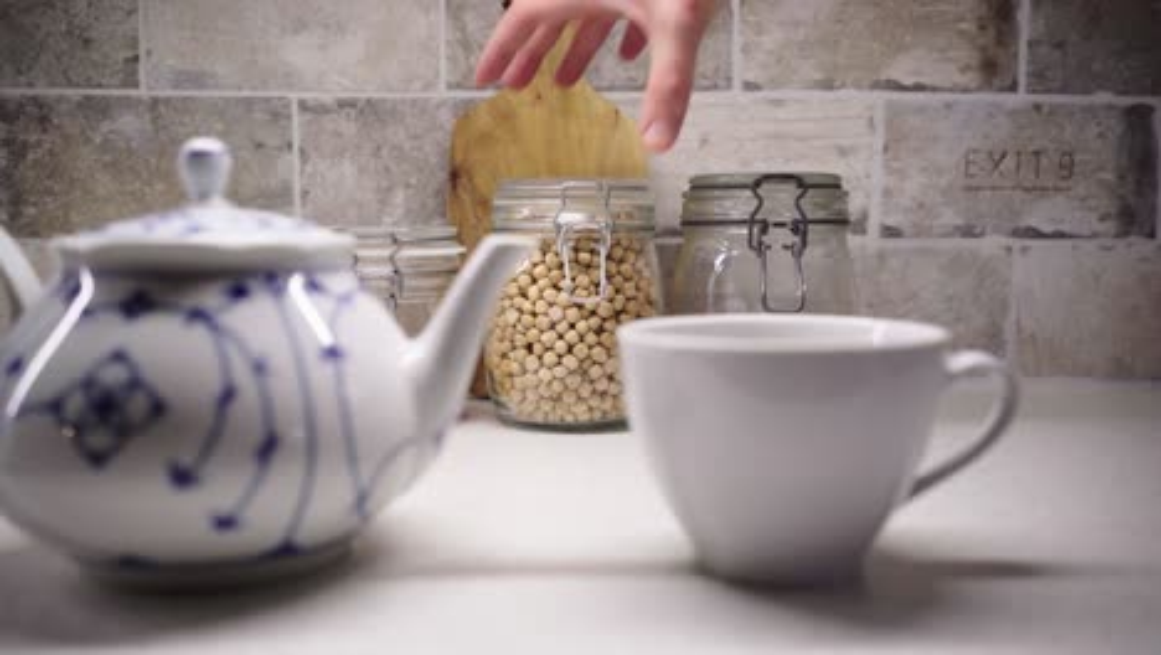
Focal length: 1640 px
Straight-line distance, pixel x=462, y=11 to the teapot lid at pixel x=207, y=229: 43 cm.
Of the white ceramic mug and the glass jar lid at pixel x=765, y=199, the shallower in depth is the white ceramic mug.
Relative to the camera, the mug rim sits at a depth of 55 cm.
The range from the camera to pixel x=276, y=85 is 97 cm.
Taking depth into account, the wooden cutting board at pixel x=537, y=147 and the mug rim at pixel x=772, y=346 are 43 cm apart.
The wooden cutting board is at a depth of 95 cm.
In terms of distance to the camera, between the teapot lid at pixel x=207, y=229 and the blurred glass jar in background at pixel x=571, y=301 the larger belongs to the blurred glass jar in background.
